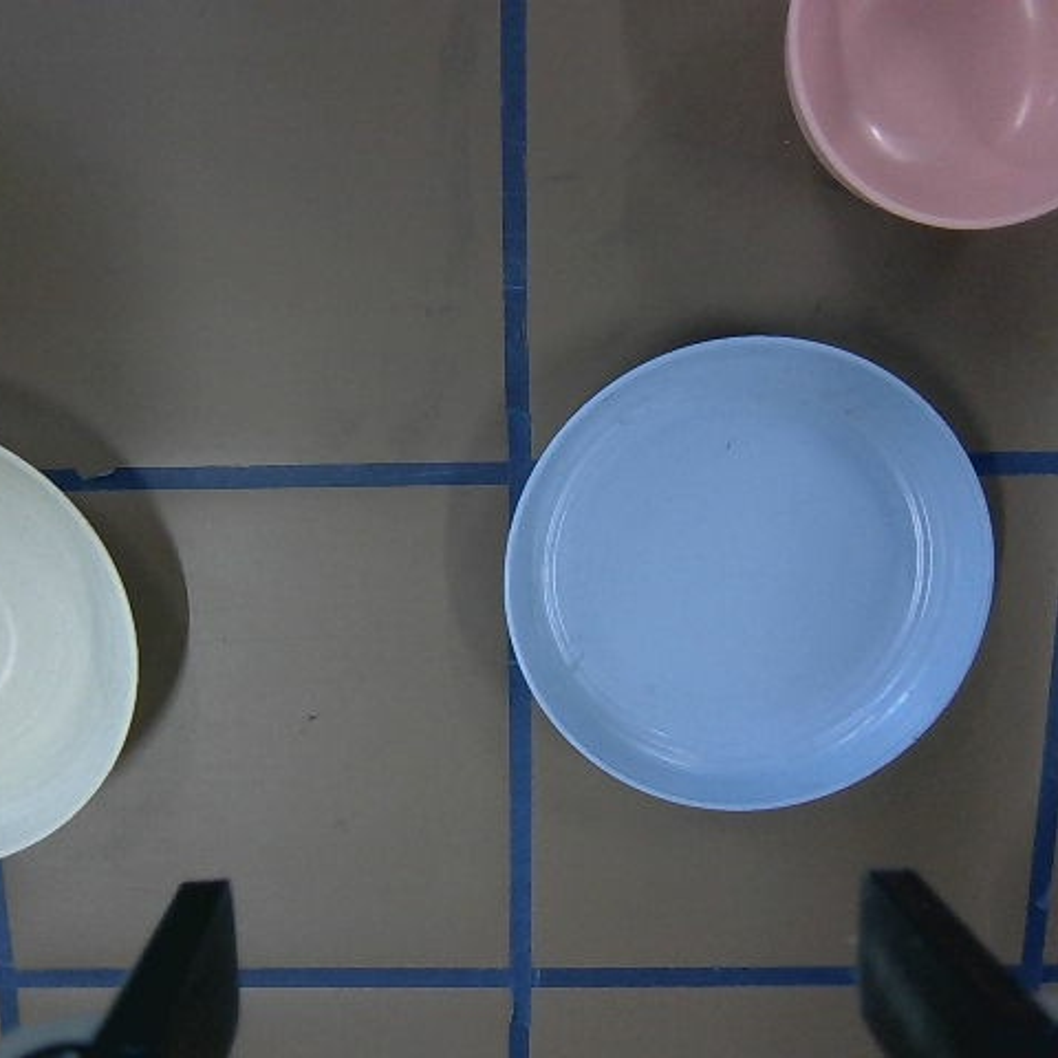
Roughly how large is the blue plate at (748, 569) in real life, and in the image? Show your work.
Real span ≈ 20.3 cm
Edge pixels: (505, 573), (995, 573)
Span in pixels = 995 - 505 = 490 px
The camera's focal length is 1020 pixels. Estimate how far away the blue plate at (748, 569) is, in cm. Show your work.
Distance from the camera = focal length · real span / span in pixels = 1020 · 20.3 / 490 = 42.3 cm
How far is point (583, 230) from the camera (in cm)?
42.4
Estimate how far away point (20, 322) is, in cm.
43.5
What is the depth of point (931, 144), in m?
0.405
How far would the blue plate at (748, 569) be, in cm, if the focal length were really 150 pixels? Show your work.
Distance from the camera = focal length · real span / span in pixels = 150 · 20.3 / 490 = 6.2 cm
